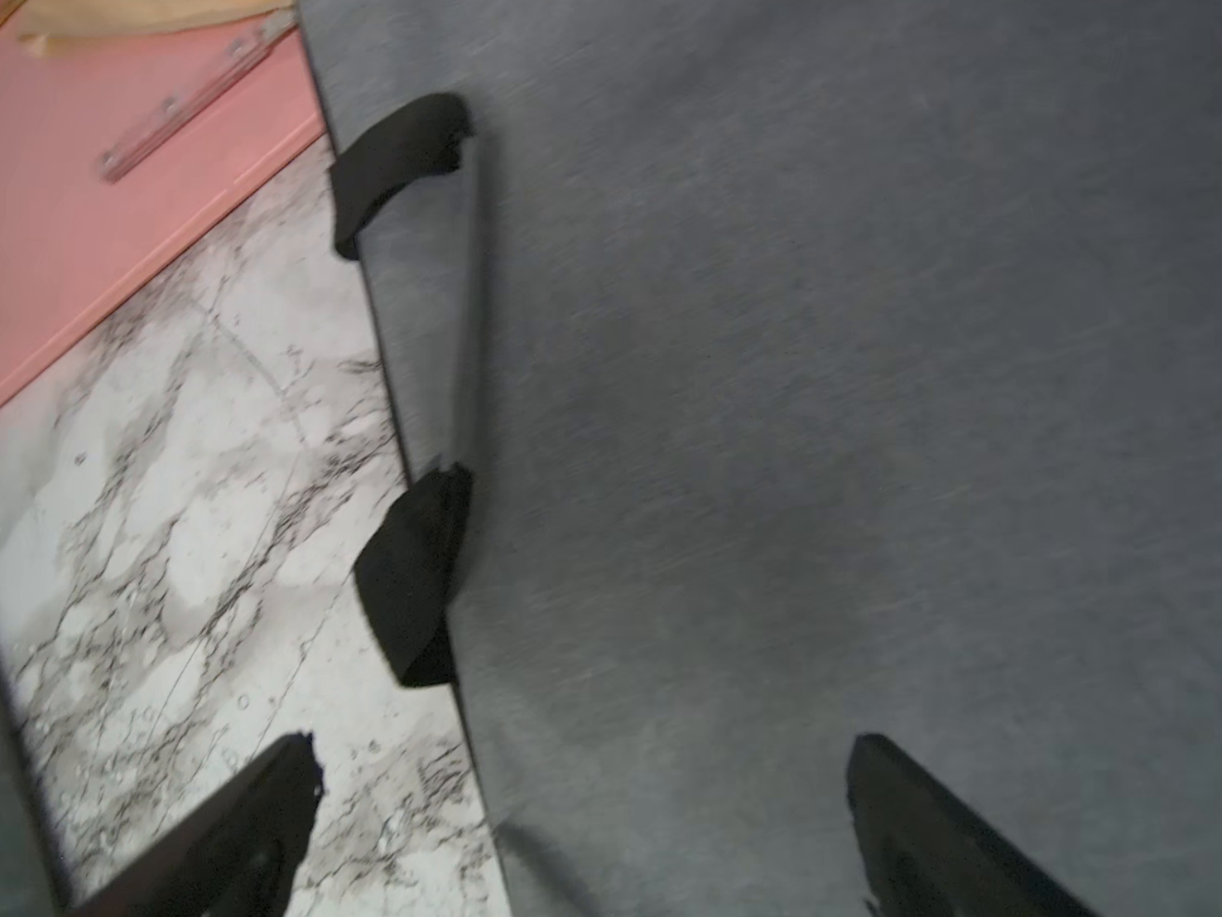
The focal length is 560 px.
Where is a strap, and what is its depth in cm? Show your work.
Pixel: (408, 147)
Edge pixels: (335, 218), (463, 101)
Span in pixels = √((463 − 335)² + (218 − 101)²) = 173 px
Real span ≈ 5.9 cm
Depth = focal length × real span ÷ span in pixels = 560 × 5.9 ÷ 173 = 19.1 cm
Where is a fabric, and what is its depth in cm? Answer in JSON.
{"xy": [1027, 336], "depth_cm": 14.0}
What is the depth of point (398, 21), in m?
0.211
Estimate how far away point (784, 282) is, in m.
0.156
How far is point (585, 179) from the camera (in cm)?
17.5
